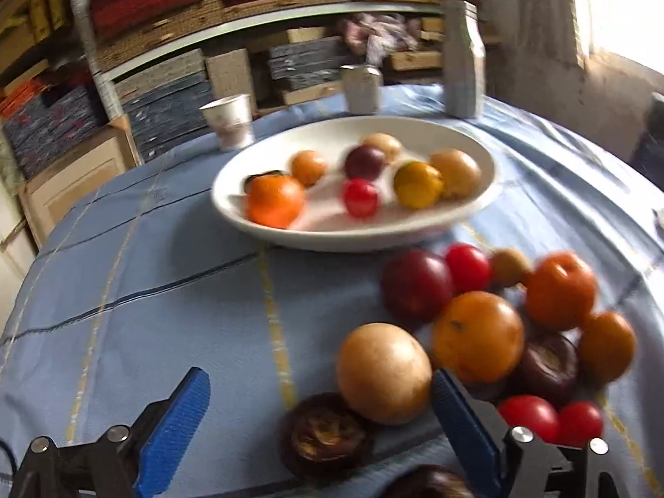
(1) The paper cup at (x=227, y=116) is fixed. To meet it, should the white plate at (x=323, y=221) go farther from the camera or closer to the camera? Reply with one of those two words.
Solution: farther
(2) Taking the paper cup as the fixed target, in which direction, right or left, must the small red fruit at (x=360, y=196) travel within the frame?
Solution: left
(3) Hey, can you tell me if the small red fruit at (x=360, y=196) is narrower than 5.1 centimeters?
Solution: Yes
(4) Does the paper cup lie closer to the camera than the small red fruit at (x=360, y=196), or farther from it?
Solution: farther
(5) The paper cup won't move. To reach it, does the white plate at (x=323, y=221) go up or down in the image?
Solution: up
